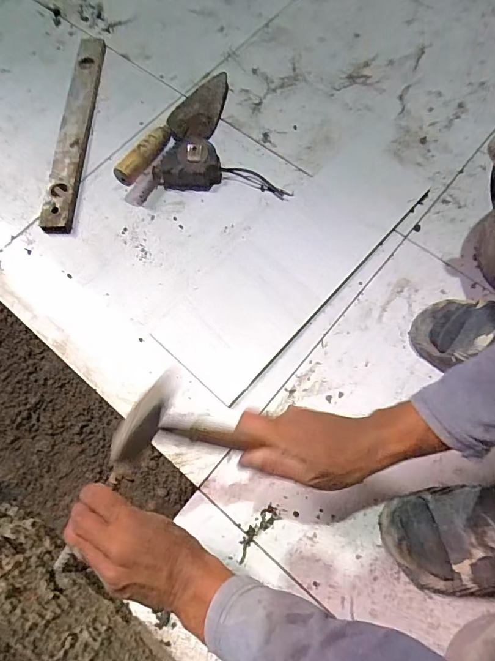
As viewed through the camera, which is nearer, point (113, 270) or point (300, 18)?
point (113, 270)

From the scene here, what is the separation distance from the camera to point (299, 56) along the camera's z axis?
84.5 cm

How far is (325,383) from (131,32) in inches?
33.68

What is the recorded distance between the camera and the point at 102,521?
0.385 metres

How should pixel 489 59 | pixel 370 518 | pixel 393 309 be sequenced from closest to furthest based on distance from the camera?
pixel 370 518 < pixel 393 309 < pixel 489 59

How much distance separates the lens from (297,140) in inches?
29.35

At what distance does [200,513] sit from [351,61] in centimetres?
87.7

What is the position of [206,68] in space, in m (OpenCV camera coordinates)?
(-0.087, -0.554, 0.859)

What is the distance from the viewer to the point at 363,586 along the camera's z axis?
19.68 inches

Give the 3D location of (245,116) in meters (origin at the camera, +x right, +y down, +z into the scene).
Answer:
(-0.003, -0.410, 0.781)

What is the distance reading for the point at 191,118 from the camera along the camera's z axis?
30.47 inches

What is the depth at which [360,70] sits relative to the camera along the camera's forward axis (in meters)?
0.813

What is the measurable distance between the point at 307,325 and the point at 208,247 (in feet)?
0.686

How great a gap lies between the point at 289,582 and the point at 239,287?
0.411 meters

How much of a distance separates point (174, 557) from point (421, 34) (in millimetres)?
1063

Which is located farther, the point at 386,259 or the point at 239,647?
the point at 386,259

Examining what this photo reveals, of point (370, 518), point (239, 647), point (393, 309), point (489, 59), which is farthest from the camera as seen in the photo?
point (489, 59)

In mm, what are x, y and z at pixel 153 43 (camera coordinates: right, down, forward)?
(-204, -624, 885)

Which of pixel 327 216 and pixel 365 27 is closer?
pixel 327 216

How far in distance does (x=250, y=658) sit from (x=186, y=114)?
32.26 inches

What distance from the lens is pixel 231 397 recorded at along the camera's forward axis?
58.5 cm

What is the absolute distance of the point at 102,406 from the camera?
58.8 centimetres

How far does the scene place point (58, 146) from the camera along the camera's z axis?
0.746m
